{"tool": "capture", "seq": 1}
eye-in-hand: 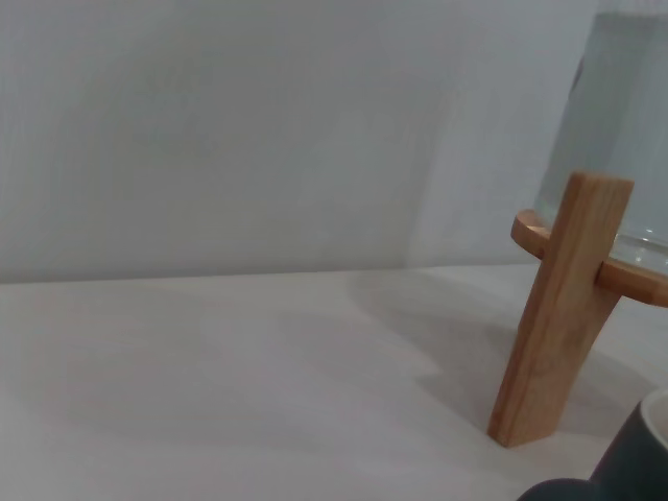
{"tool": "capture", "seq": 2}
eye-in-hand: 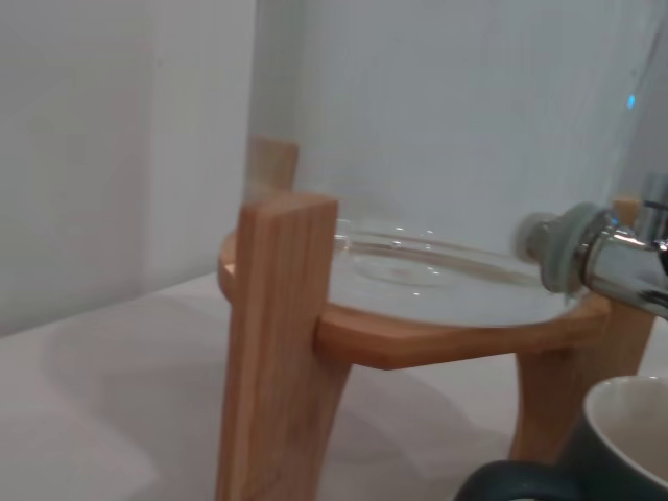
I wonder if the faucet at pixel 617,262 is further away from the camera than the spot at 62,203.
Nope.
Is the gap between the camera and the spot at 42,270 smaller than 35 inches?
Yep.
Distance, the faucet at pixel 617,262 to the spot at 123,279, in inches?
Approx. 13.2 inches.
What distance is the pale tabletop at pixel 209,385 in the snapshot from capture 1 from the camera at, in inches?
Approx. 12.4 inches.
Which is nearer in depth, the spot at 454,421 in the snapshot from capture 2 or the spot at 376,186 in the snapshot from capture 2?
The spot at 376,186 in the snapshot from capture 2.
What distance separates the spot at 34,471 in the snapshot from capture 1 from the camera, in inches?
Approx. 9.2 inches.
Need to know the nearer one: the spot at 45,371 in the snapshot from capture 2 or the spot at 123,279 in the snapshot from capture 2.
The spot at 45,371 in the snapshot from capture 2.
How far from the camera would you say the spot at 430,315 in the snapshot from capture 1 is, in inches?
Approx. 18.5 inches.
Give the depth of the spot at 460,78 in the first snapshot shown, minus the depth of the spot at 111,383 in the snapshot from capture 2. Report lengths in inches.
7.5 inches.
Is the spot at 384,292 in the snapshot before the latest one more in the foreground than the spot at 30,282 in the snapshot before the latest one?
Nope.
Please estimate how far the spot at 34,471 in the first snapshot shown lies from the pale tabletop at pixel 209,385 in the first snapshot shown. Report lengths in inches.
Approx. 3.7 inches.
